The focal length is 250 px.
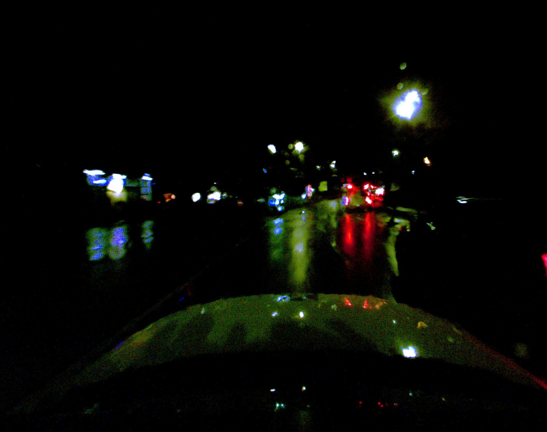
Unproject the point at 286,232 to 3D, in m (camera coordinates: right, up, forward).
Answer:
(0.64, -0.73, 10.98)

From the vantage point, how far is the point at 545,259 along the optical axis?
194 cm

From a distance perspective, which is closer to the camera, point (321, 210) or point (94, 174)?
point (94, 174)

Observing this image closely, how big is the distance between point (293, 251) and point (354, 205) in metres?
22.0

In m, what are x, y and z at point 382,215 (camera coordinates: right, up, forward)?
(10.13, 0.02, 21.99)

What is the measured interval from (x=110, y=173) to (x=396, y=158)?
45906 mm

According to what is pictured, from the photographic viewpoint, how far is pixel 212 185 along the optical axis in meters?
39.9

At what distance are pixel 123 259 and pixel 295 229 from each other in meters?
7.01

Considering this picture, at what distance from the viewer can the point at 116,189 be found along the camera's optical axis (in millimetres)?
40365

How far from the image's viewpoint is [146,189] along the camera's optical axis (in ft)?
154

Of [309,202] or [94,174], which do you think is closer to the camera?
[94,174]

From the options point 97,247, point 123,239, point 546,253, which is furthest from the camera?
point 123,239

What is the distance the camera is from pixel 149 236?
10692 millimetres

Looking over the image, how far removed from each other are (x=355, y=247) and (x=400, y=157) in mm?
18341

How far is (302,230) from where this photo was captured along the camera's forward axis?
11.5 meters

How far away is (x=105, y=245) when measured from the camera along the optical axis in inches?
345

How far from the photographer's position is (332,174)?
73.9 meters

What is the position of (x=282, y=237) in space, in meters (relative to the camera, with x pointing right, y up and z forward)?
(0.42, -0.79, 9.48)

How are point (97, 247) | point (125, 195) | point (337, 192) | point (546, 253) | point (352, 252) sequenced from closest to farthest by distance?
1. point (546, 253)
2. point (352, 252)
3. point (97, 247)
4. point (125, 195)
5. point (337, 192)

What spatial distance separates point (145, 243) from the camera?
8959 mm

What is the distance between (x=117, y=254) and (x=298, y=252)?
4977mm

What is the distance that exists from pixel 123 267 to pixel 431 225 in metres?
6.27
